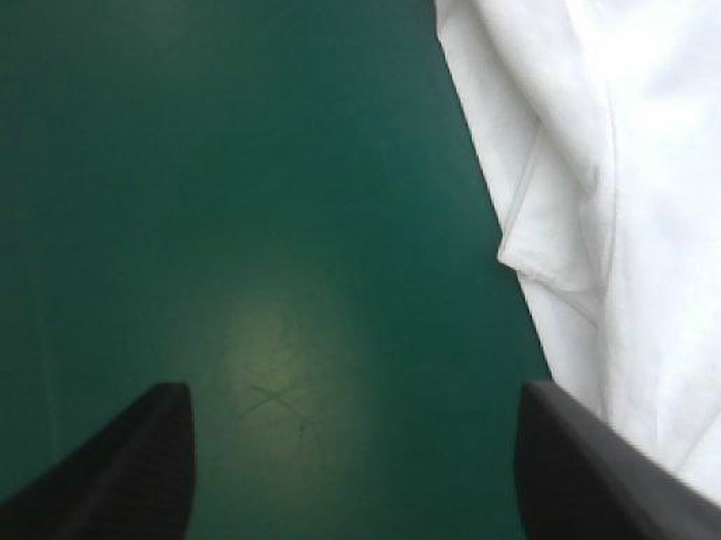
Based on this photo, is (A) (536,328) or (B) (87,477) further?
(A) (536,328)

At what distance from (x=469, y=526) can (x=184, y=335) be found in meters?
0.144

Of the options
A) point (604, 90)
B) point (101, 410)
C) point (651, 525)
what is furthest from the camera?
point (101, 410)

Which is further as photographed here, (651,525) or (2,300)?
(2,300)

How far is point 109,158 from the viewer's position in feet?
1.013

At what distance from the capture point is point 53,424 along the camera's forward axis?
0.329m

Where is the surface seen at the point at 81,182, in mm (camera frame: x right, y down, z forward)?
(-126, -40, 314)

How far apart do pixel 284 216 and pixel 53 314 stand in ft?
0.406

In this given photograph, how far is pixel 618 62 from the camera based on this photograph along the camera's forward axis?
0.820ft

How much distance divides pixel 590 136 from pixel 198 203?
0.162m

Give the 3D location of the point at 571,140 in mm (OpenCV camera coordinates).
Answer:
(73, -45, 239)

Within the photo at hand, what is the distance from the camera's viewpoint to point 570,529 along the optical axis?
9.6cm

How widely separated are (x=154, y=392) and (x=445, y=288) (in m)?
0.177

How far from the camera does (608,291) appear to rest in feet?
0.790

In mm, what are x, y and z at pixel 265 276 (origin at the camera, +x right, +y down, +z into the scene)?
(-41, 3, 294)

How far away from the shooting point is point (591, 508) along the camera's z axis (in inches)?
3.51

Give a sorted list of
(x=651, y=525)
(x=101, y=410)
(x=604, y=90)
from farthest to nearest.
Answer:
(x=101, y=410) > (x=604, y=90) > (x=651, y=525)

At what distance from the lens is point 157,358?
0.311 meters

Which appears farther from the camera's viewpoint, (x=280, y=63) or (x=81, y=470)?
(x=280, y=63)

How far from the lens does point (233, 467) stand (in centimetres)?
30.6

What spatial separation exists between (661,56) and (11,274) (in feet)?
0.962

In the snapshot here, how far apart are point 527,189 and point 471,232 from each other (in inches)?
1.05

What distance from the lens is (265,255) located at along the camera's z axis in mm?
294
